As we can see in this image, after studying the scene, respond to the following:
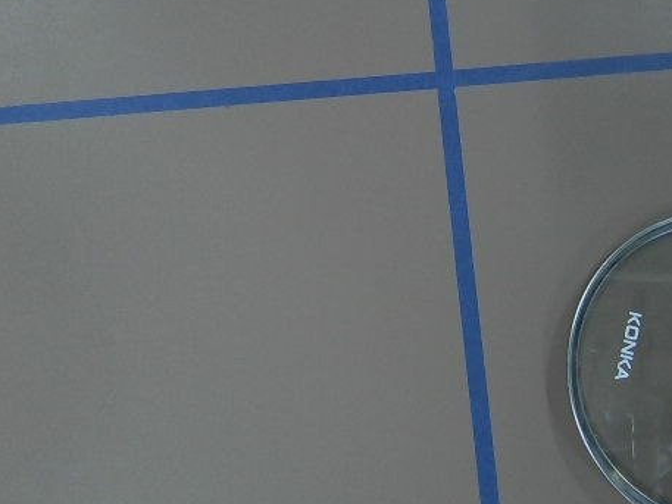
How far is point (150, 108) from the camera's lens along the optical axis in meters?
0.388

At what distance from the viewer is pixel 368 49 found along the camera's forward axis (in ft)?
1.264

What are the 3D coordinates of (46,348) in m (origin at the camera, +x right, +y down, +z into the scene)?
(-0.157, 0.053, 0.383)

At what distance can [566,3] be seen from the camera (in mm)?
382

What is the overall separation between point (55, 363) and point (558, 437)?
277 mm

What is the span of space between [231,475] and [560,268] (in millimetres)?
213

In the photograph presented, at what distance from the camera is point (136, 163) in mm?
387

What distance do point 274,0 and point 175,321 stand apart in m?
0.189

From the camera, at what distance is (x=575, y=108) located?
379 mm

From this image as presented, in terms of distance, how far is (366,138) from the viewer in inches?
15.06

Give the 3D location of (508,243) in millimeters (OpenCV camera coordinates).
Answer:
(96, -5, 377)

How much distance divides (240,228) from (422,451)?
0.518 feet

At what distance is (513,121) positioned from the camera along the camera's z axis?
0.380 metres

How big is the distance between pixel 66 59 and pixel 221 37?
88mm

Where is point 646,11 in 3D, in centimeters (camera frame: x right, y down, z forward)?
(17.9, -13.9, 38.0)

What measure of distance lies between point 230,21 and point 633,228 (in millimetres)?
257

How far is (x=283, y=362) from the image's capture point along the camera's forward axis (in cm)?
37.8

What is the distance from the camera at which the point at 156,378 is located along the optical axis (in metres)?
0.380
